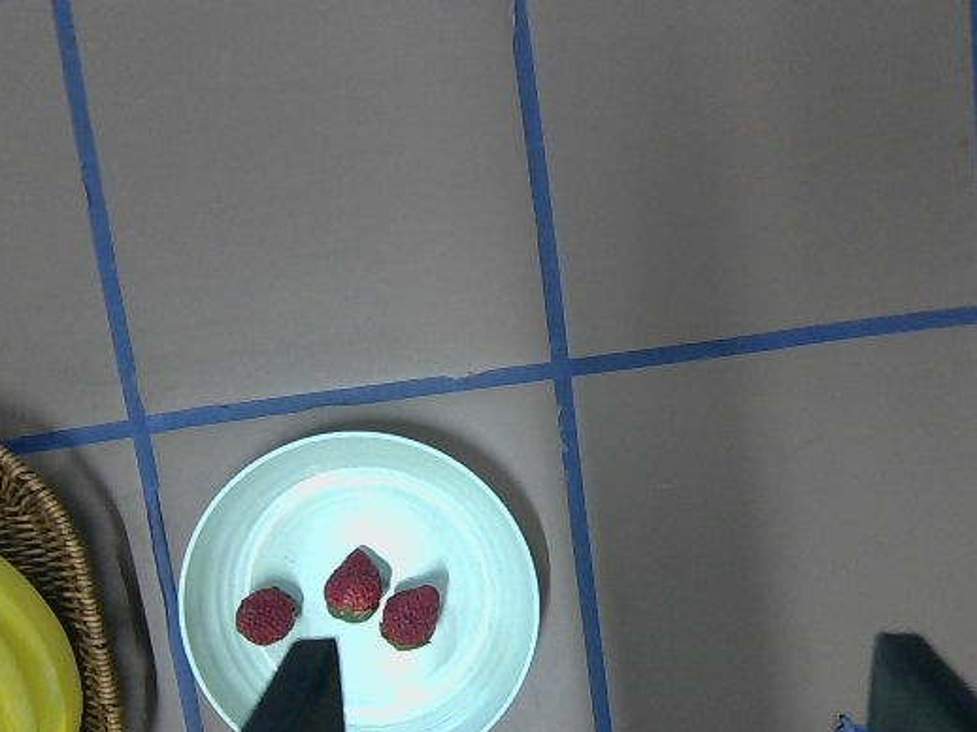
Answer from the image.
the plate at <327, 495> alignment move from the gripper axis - left: 137 mm, down: 54 mm
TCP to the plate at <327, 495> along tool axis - 322 mm
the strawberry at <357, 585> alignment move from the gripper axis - left: 117 mm, down: 99 mm
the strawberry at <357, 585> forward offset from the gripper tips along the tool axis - 299 mm
